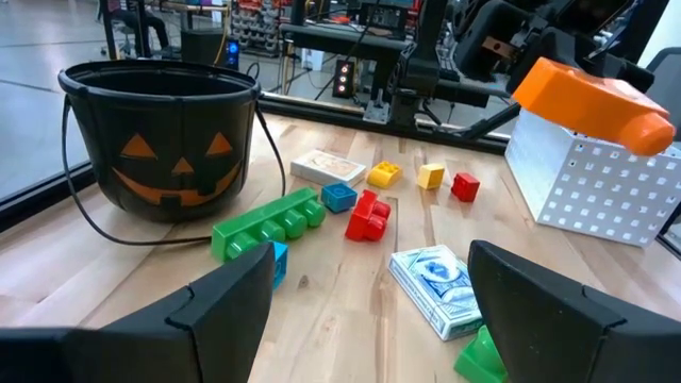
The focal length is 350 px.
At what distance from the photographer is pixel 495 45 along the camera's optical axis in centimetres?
30.1

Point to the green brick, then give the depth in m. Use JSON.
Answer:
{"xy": [266, 226], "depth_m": 0.333}

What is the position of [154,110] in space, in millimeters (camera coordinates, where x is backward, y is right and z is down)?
(-291, -161, -72)

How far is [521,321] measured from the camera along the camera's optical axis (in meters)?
0.080

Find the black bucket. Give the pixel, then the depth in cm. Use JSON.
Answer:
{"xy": [160, 144], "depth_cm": 31.0}

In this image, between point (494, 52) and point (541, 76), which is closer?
point (541, 76)

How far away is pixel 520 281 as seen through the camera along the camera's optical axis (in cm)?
8.0

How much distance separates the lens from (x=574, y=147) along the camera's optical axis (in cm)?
41.3

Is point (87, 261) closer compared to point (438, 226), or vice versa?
point (87, 261)

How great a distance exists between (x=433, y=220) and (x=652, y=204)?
10.28 inches

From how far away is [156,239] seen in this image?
0.339 m

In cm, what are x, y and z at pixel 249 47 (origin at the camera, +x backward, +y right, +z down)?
(-498.5, -136.9, -214.2)

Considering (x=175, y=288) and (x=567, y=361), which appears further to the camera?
(x=175, y=288)

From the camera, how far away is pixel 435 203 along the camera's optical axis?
19.02 inches

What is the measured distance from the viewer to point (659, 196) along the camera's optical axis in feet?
1.332

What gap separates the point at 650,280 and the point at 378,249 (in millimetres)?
315

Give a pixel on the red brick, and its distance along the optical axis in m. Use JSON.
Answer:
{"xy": [368, 216], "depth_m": 0.373}

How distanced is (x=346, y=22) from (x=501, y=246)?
1225mm

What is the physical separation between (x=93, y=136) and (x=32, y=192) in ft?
0.387

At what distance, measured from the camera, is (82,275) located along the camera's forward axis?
0.942 ft
